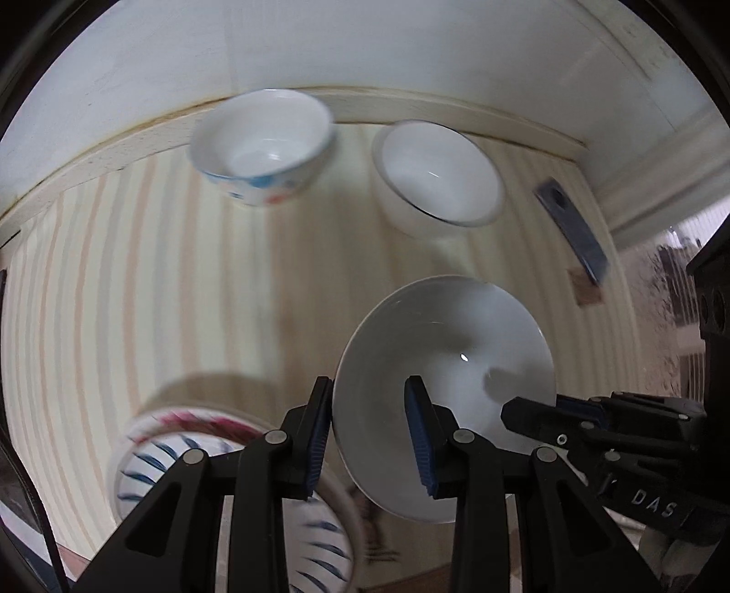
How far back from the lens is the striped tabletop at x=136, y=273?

21.2 cm

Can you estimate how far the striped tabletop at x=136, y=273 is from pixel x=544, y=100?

56.3 cm

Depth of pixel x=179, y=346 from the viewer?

20.9 cm

